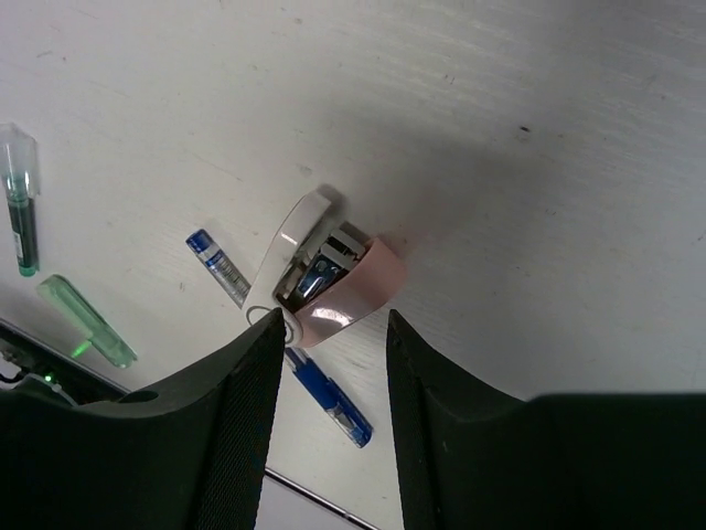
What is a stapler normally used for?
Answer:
Fastening sheets of paper together.
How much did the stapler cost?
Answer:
Can't tell from the photo.
Are you pointing at the blue pen at (323, 392) closely enough that the miss is under 4cm?
Answer:
Nope
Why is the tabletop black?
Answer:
It isn't black; it's whitish.
Along the approach direction, how far is the blue pen at (323, 392) past the fingertips (centimetres)? Digits only.
Answer:
1.2
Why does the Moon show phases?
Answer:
As the Moon orbits Earth, we see different amounts of its sunlit half.
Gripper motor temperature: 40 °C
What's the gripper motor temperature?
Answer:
40 °C.
